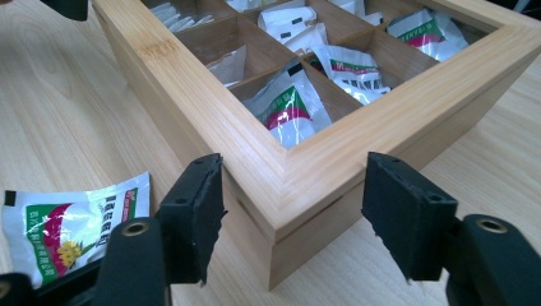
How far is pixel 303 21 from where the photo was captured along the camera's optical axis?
0.218m

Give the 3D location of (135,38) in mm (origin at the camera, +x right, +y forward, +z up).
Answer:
(-82, 169, 70)

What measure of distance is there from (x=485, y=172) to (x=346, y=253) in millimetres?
133

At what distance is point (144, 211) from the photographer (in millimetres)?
179

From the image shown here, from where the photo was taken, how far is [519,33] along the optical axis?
0.625ft

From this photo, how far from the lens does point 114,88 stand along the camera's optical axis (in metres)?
0.261

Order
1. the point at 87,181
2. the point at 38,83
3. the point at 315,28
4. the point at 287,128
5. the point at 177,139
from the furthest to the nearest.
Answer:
the point at 38,83
the point at 315,28
the point at 87,181
the point at 177,139
the point at 287,128

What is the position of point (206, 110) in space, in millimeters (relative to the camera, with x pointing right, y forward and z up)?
(-28, 121, 19)

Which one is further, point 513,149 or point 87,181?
point 513,149

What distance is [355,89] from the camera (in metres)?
0.161

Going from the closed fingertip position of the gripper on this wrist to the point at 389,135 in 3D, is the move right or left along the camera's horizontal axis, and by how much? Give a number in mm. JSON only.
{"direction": "right", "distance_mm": 41}

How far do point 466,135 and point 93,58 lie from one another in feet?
1.207

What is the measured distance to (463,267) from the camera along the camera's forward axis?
62 mm

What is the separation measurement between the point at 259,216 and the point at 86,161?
0.182 metres

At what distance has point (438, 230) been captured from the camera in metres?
0.068

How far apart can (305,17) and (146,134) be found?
160mm

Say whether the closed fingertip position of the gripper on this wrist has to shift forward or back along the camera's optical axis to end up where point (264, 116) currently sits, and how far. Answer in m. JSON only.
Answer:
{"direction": "forward", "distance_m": 0.045}

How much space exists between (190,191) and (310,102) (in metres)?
0.107

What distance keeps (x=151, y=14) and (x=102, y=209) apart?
0.133 meters

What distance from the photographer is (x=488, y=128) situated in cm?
24.1

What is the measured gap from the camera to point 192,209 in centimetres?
6.7

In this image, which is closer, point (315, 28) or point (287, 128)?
point (287, 128)

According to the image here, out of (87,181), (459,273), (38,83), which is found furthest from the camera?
(38,83)

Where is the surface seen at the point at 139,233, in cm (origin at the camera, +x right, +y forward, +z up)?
(-2.9, 6.2, -1.8)

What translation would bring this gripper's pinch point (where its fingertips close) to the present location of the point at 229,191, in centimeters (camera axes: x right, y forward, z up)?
(-2.5, 0.0, -0.9)

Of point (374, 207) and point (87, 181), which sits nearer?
point (374, 207)

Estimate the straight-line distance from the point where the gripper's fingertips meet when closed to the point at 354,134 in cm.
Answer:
2.9
